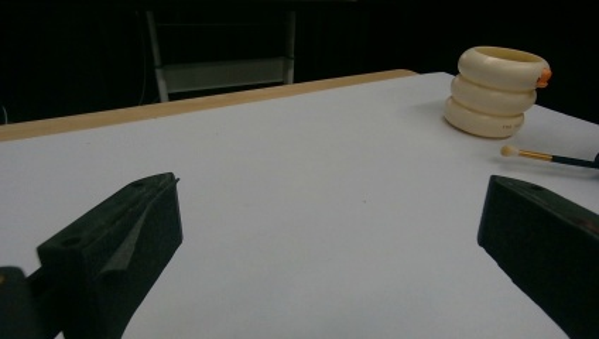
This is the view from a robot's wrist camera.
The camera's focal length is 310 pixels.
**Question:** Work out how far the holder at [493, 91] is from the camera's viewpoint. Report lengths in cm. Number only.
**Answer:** 37.7

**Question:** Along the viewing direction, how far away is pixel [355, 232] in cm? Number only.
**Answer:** 25.4

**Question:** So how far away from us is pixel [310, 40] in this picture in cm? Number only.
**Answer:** 178.5

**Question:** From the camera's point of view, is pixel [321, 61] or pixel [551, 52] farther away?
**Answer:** pixel [321, 61]

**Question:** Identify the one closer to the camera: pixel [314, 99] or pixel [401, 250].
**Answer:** pixel [401, 250]

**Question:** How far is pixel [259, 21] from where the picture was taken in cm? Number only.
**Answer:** 164.9

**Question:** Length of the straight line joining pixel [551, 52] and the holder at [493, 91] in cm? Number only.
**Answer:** 55.7

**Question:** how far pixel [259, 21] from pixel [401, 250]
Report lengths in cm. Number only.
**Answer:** 167.9

